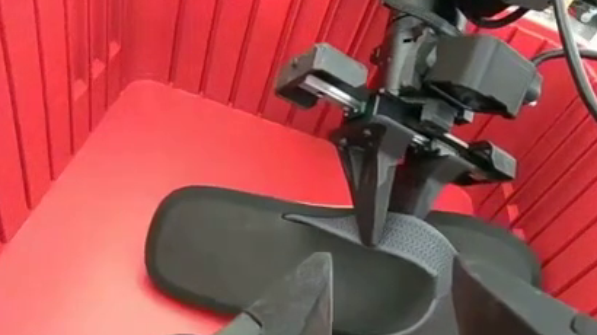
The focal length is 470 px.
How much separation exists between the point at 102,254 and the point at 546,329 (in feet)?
1.125

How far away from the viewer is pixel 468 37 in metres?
0.272

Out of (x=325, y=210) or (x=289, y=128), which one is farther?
(x=289, y=128)

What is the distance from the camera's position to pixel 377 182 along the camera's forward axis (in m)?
0.293

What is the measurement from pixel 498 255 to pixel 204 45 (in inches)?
12.59

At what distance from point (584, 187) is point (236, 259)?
268 mm

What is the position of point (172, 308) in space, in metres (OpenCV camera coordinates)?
(-0.089, 0.101, 0.342)

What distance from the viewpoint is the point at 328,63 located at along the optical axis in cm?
27.0

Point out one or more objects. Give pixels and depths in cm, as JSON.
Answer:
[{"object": "sole", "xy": [243, 261], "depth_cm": 32.6}]

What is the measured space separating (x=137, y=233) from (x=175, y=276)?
0.203 feet

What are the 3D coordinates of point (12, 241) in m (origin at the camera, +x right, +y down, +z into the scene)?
(-0.195, 0.051, 0.340)

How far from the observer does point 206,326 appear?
33.7 cm

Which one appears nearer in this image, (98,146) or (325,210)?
(325,210)

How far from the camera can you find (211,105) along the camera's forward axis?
49.5 centimetres

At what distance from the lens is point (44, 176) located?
14.06 inches

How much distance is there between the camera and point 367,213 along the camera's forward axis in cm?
29.6

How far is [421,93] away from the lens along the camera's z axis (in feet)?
0.975

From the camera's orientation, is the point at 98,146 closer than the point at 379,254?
No
